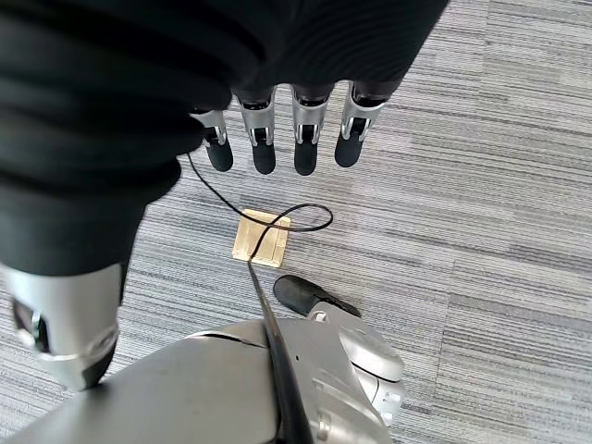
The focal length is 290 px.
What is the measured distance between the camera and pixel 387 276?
581 mm

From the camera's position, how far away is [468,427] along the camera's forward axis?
1.800ft

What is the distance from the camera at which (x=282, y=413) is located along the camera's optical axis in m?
0.080

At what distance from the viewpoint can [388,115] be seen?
0.603 meters

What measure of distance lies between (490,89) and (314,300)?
55.4cm

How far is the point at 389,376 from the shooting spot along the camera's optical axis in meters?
0.342

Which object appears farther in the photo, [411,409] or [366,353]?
[411,409]

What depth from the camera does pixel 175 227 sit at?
0.619 m

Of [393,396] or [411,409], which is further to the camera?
[411,409]

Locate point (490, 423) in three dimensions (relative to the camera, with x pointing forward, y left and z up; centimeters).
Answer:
(54.5, -39.2, -35.1)

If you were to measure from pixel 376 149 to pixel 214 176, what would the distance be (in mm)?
344

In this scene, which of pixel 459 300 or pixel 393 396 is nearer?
pixel 393 396

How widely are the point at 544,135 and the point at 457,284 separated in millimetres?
344

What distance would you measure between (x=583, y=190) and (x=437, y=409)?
512 mm

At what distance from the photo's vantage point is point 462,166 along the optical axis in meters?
0.584

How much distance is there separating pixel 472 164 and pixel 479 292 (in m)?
0.253

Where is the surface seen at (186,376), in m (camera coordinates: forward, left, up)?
(0.085, 0.028, -0.041)

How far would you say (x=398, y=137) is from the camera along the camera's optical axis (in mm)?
599

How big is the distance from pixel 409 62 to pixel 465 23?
727mm

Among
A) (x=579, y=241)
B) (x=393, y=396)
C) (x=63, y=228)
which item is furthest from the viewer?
(x=579, y=241)

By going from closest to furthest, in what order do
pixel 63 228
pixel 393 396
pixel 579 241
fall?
pixel 63 228, pixel 393 396, pixel 579 241

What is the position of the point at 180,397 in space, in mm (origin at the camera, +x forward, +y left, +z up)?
(77, 27, -43)

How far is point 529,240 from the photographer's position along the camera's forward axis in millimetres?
565
